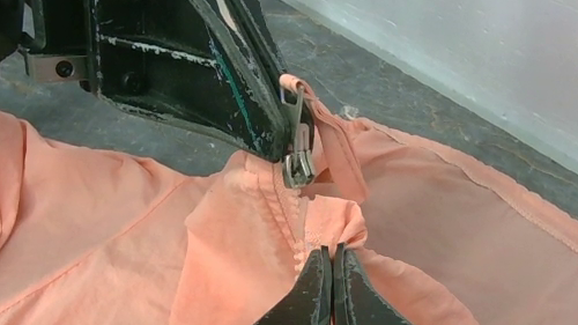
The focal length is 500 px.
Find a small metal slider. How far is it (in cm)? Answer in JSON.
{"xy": [299, 165], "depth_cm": 16.2}
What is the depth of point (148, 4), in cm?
16.9
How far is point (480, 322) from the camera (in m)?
0.302
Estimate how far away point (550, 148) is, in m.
0.404
